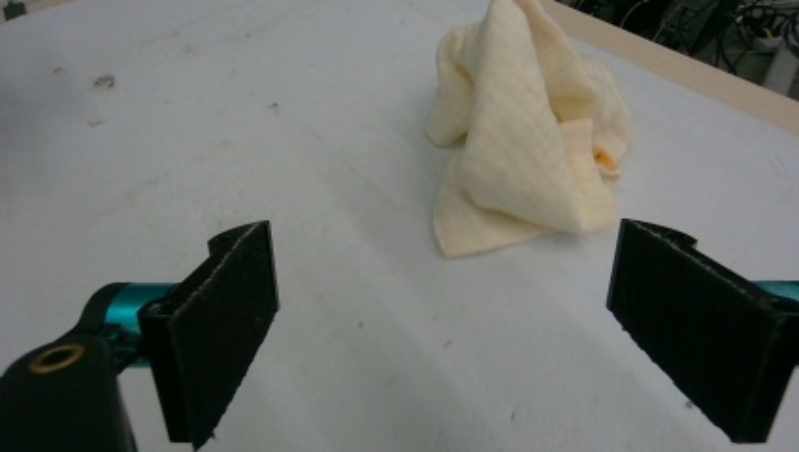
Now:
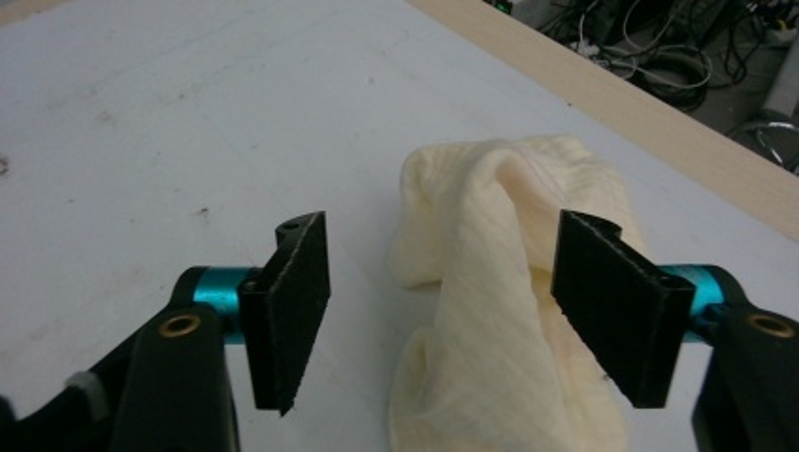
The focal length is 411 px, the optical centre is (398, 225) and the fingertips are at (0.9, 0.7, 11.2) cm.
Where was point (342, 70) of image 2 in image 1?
[377, 15]
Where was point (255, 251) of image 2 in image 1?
[319, 129]
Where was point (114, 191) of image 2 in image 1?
[200, 95]
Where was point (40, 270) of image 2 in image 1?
[149, 143]
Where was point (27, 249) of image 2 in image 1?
[136, 131]
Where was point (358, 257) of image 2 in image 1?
[401, 130]
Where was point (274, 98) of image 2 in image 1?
[323, 35]
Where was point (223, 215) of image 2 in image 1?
[290, 107]
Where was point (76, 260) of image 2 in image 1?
[176, 137]
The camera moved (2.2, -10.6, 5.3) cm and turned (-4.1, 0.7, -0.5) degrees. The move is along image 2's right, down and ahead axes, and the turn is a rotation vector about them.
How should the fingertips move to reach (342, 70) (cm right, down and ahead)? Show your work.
Same point in image 1: (377, 15)
Lens distortion: small
Without the rotation = (377, 15) rotated by (4.1, -0.7, 0.5) degrees = (373, -24)
Parallax in y = -24 - 70 = -94 px
Pixels from centre = -24 - 225 = -249 px
Depth = (focal length * move down - pixels from centre * move ahead) / parallax = (411 * (-10.6) - (-249) * 5.3) / (-94) = (-4356.6 - (-1319.7)) / (-94) = -3036.9 / (-94) = 32.3 cm
Right of the camera = (x - centre x) * depth / focal length = (342 - 398) * 32.3 / 411 = -4.4 cm
Down from the camera = (y - centre y) * depth / focal length = (70 - 225) * 32.3 / 411 = -12.2 cm
Offset = (right, down, depth) - fingertips = (-4.4, -12.2, 32.3) - (0.9, 0.7, 11.2) = (-5.3, -12.9, 21.1) cm
If I closed now, would that point be between the fingertips? no
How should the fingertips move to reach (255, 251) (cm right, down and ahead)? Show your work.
Same point in image 1: (319, 129)
Lens distortion: small
Without the rotation = (319, 129) rotated by (4.1, -0.7, 0.5) degrees = (313, 96)
Parallax in y = 96 - 251 = -155 px
Pixels from centre = 96 - 225 = -129 px
Depth = (focal length * move down - pixels from centre * move ahead) / parallax = (411 * (-10.6) - (-129) * 5.3) / (-155) = (-4356.6 - (-683.7)) / (-155) = -3672.9 / (-155) = 23.7 cm
Right of the camera = (x - centre x) * depth / focal length = (255 - 398) * 23.7 / 411 = -8.2 cm
Down from the camera = (y - centre y) * depth / focal length = (251 - 225) * 23.7 / 411 = 1.5 cm
Offset = (right, down, depth) - fingertips = (-8.2, 1.5, 23.7) - (0.9, 0.7, 11.2) = (-9.1, 0.8, 12.5) cm
If I closed now, would that point be between the fingertips? no
